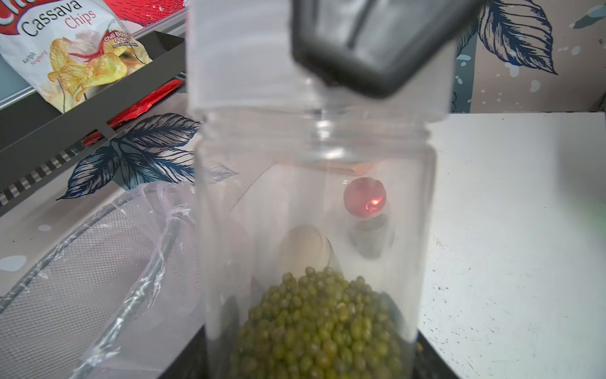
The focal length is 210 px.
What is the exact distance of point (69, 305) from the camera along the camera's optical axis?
0.268m

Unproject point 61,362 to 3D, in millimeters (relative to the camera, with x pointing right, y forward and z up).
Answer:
(-272, 240, -188)

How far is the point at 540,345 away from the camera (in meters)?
0.244

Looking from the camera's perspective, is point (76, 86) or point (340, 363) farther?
point (76, 86)

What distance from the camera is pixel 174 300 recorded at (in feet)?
0.569

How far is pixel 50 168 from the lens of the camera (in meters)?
0.303

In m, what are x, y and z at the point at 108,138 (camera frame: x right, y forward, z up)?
(-0.311, 0.341, 0.071)

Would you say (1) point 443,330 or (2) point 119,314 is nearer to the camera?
(2) point 119,314

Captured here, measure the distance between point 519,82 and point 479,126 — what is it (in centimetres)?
14.2

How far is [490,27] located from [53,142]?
821 millimetres

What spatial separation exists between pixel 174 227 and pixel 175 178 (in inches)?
17.37

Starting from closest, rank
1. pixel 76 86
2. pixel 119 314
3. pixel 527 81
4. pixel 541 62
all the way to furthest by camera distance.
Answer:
1. pixel 119 314
2. pixel 76 86
3. pixel 541 62
4. pixel 527 81

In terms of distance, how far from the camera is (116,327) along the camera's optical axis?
13.9cm

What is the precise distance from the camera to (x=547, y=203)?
334 mm

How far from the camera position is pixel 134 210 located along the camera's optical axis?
292mm

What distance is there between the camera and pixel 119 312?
14.4 cm

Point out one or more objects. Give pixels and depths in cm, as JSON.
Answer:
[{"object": "mung beans", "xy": [322, 322], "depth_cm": 5.5}]

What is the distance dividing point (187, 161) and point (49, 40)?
30.9 centimetres
